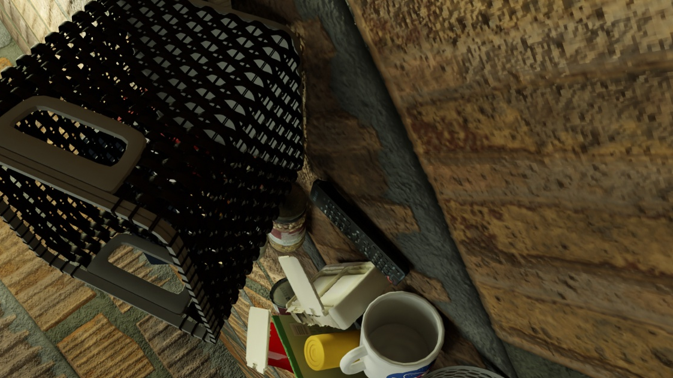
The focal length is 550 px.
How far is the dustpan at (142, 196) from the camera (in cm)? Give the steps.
Edges: (159, 134), (159, 264)
Real size across the view ≈ 21.0 cm
Size in the image = 264 - 134 = 130 px
Depth = focal length * real size / size in the image = 550 * 21.0 / 130 = 88.8 cm
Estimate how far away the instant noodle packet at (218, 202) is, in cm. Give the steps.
Edges: (215, 151), (220, 267)
Real size across the view ≈ 19.5 cm
Size in the image = sqrt((220 - 215)^2 + (267 - 151)^2) = 116 px
Depth = focal length * real size / size in the image = 550 * 19.5 / 116 = 92.5 cm
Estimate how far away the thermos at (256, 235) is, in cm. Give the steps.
Edges: (254, 220), (254, 261)
Real size across the view ≈ 6.9 cm
Size in the image = 261 - 220 = 41 px
Depth = focal length * real size / size in the image = 550 * 6.9 / 41 = 92.6 cm
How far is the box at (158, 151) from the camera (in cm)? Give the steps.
Edges: (159, 88), (159, 195)
Real size across the view ≈ 17.4 cm
Size in the image = 195 - 88 = 107 px
Depth = focal length * real size / size in the image = 550 * 17.4 / 107 = 89.4 cm
